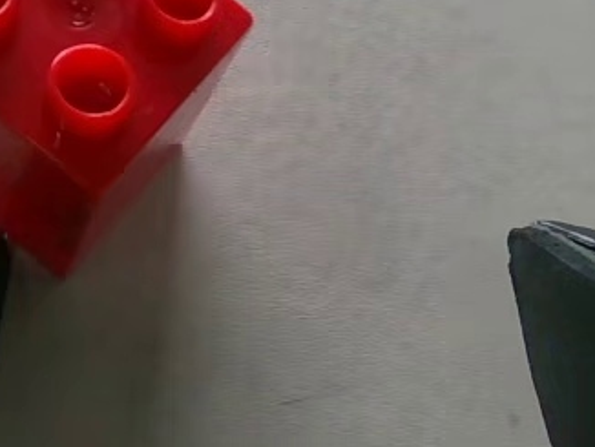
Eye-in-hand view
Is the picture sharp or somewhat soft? It is somewhat soft, with little fine detail.
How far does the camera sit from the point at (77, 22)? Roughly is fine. Approx. 8cm.
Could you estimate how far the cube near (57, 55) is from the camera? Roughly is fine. Approx. 8cm.
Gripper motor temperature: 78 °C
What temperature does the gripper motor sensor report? 78 °C
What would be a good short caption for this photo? Red studded toy brick on a pale surface
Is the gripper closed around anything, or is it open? It is open, with nothing held between its fingers.
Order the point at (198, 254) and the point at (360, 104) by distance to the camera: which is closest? The point at (198, 254).
